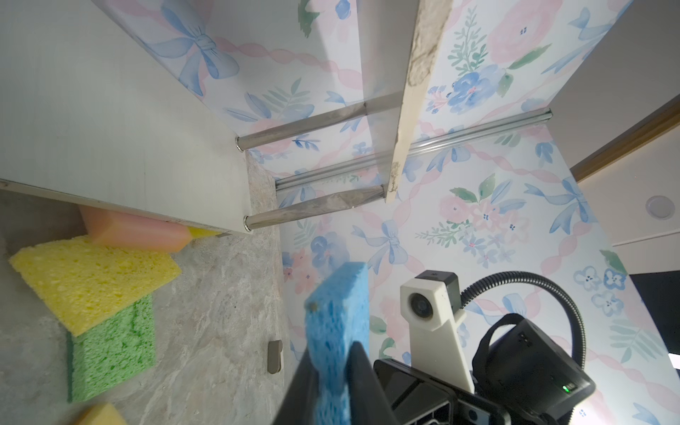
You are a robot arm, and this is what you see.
**Question:** Dragging both straight at the camera, does the blue sponge at pixel (x=336, y=306) reach it before the tan-yellow sponge at pixel (x=88, y=279)?
Options: yes | no
**Answer:** yes

**Question:** Of the pink sponge at pixel (x=114, y=229) or the blue sponge at pixel (x=336, y=306), which one would someone be wrong to call the one on the right in this photo?
Options: the blue sponge | the pink sponge
**Answer:** the pink sponge

**Question:** Drawing a vertical line through the blue sponge at pixel (x=336, y=306), how many of the pink sponge at pixel (x=114, y=229) and the blue sponge at pixel (x=336, y=306) lie strictly to its left in the picture: one or none?
Options: one | none
**Answer:** one

**Question:** Would rotating the camera to the left push the tan-yellow sponge at pixel (x=88, y=279) further from the centre of view?
Options: yes | no
**Answer:** no

